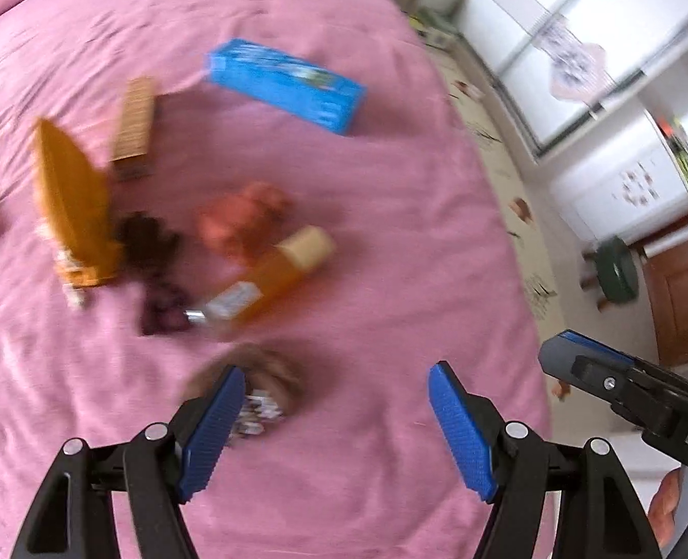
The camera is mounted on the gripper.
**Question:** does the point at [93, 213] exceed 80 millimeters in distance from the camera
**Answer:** Yes

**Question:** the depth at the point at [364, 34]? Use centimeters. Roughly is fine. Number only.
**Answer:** 42

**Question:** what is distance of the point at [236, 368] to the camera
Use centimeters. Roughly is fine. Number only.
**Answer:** 11

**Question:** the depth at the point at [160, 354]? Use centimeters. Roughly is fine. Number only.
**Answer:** 21

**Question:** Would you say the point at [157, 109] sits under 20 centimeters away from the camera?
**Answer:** No

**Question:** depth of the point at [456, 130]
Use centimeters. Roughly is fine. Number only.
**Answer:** 40

